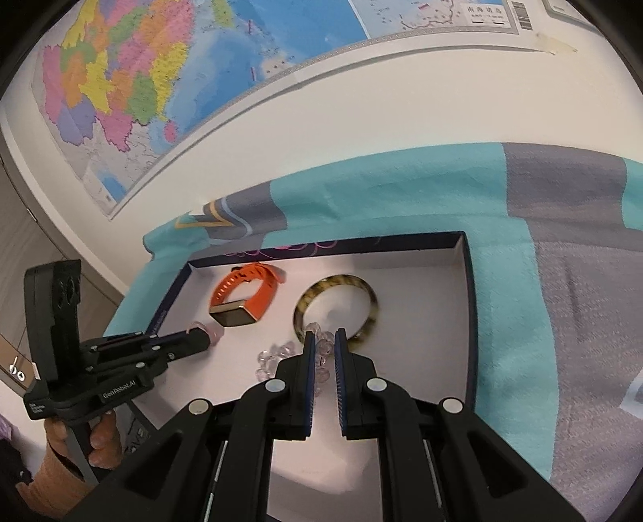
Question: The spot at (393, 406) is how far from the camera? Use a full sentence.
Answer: The camera is separated from the spot at (393, 406) by 0.063 m.

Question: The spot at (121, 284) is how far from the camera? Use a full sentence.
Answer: The camera is separated from the spot at (121, 284) by 1.079 m.

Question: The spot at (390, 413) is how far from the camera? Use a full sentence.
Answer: The camera is separated from the spot at (390, 413) by 0.060 m.

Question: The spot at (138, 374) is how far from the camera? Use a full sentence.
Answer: The camera is separated from the spot at (138, 374) by 0.118 m.

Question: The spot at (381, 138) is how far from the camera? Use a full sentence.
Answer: The camera is separated from the spot at (381, 138) by 0.205 m.

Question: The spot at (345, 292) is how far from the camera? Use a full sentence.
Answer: The camera is separated from the spot at (345, 292) by 0.180 m.

